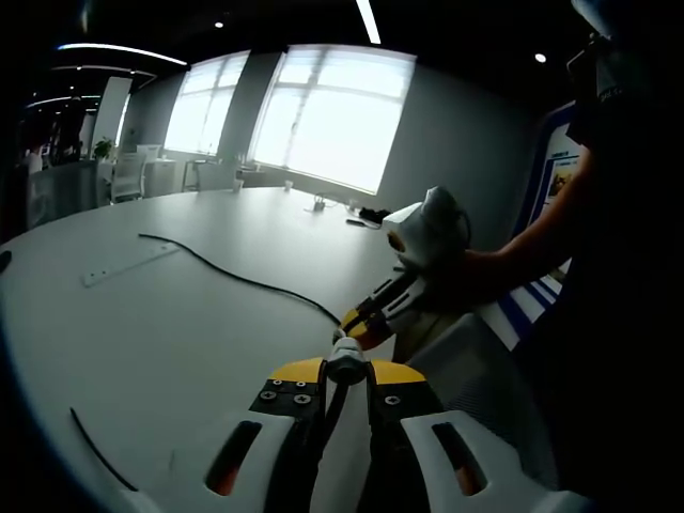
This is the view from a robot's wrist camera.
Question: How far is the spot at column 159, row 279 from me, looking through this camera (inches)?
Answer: 13.9

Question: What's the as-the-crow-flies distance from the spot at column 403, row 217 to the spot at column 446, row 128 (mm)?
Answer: 2323

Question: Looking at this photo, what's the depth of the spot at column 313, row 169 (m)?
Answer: 2.575

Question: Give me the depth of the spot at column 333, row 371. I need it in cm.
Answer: 10.6

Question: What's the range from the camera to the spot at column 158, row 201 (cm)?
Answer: 76.5

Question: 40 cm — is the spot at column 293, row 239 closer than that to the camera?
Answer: nope

